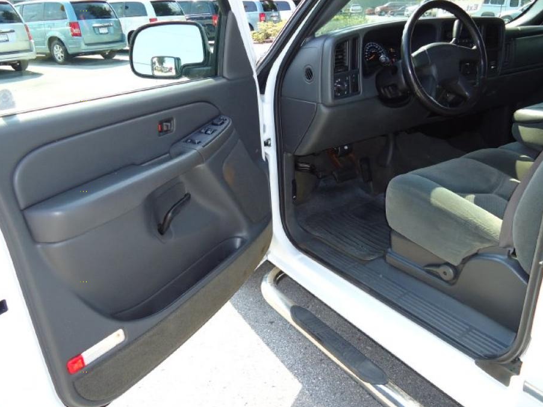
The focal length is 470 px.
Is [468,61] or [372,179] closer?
[468,61]

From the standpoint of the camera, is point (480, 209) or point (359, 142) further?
point (359, 142)

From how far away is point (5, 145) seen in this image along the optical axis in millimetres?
1011

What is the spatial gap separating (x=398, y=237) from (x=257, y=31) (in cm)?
113

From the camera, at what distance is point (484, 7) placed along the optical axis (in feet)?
8.96

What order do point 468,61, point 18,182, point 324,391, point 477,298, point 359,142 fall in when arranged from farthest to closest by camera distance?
point 359,142
point 468,61
point 324,391
point 477,298
point 18,182

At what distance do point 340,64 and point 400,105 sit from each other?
483mm

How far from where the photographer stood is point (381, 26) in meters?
2.23

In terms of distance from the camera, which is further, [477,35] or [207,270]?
[477,35]

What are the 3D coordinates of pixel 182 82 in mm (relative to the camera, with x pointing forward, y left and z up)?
(1583, 303, 411)

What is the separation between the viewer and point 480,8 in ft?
8.80

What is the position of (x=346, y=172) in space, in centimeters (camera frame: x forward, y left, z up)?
(281, -45, 19)

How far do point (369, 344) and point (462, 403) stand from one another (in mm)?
790

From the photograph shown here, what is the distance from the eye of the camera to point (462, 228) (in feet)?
4.89

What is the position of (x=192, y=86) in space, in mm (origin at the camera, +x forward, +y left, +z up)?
(1558, 264, 389)

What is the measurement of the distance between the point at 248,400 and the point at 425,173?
116 centimetres

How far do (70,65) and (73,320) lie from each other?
719 millimetres

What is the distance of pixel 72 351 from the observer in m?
1.12

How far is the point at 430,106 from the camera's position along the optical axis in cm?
203

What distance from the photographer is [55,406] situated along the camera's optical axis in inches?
44.7

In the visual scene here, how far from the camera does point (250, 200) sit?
1.74 metres

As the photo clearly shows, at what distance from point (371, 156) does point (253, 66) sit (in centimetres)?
130

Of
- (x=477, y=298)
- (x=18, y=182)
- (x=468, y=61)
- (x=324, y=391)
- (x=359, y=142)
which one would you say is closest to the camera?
(x=18, y=182)
